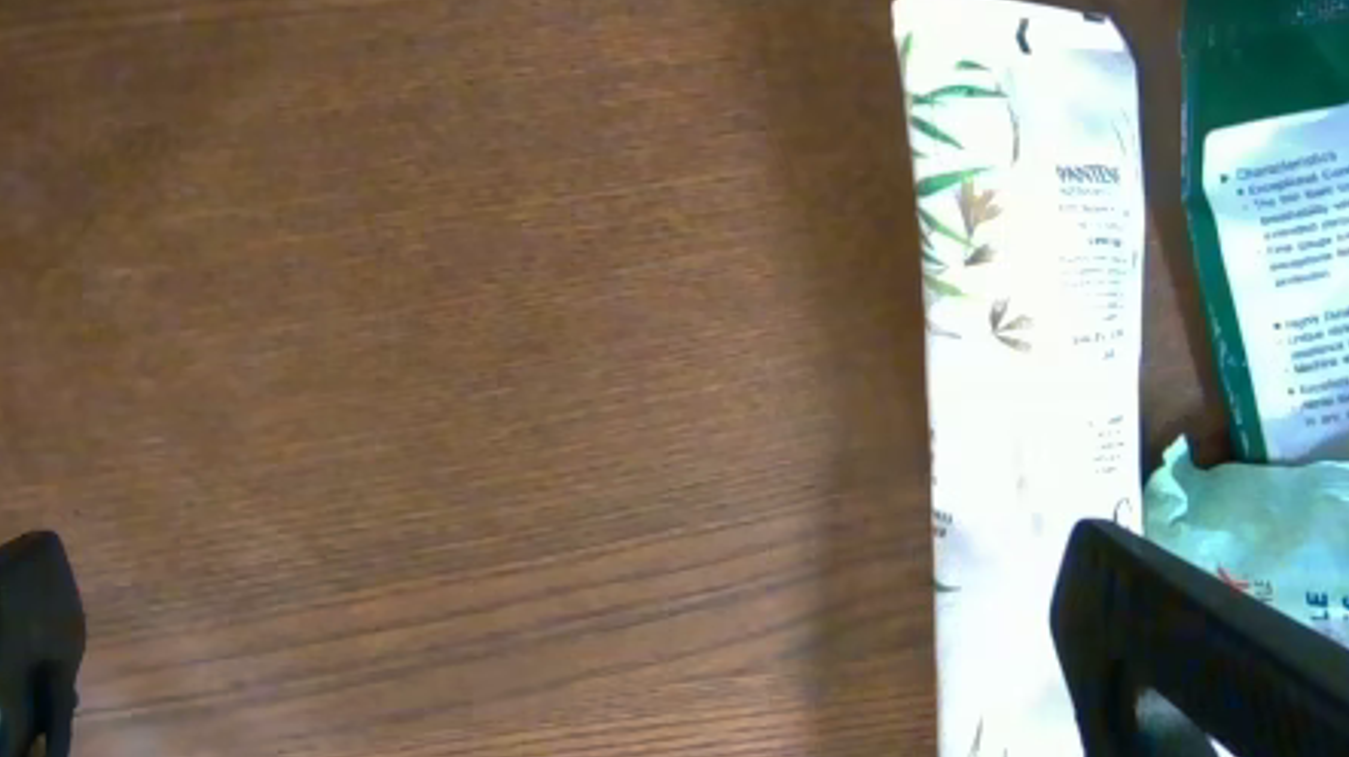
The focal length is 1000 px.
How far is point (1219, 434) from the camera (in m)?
0.23
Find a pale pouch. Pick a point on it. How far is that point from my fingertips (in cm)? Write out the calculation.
Where the fingertips would meet: pixel (563, 583), depth ≈ 9.5 cm
Pale pouch: pixel (1014, 65), depth ≈ 20.3 cm
Forward = object depth - fingertip depth = 20.3 - 9.5 = 10.8 cm
Right of the fingertips ≈ 9.2 cm
Down from the fingertips ≈ -6.8 cm
Total distance = sqrt(forward^2 + right^2 + down^2) = sqrt(10.8^2 + 9.2^2 + (-6.8)^2) = 15.7 cm
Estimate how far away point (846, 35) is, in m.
0.24
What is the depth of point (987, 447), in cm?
20.3
